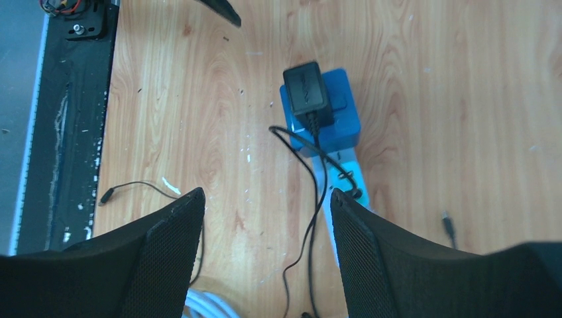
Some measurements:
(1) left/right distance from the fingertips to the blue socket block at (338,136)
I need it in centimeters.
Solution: 5.3 centimeters to the right
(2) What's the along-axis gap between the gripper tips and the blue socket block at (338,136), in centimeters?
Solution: 7.9 centimeters
